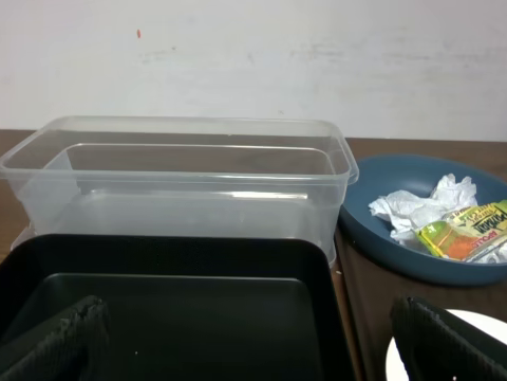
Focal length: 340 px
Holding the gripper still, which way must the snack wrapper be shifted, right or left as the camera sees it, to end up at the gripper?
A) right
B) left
B
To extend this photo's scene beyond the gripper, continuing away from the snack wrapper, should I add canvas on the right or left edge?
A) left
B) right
A
